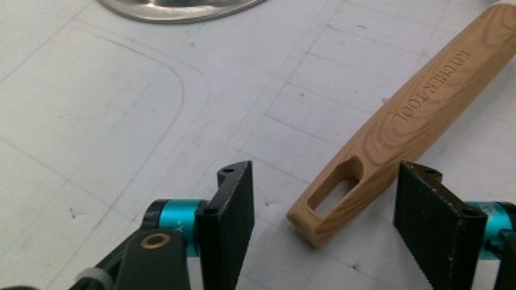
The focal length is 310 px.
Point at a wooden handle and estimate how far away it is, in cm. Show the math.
Position in the image: (410, 122)
Opposite edges: (392, 98), (435, 140)
Apparent size = √((435 − 392)² + (140 − 98)²) = 60 px
Real size ≈ 2.1 cm
Distance = focal length × real size / apparent size = 310 × 2.1 / 60 = 10.8 cm
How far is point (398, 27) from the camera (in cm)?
14.9
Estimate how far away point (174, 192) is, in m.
0.122
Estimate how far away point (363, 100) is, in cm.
13.3
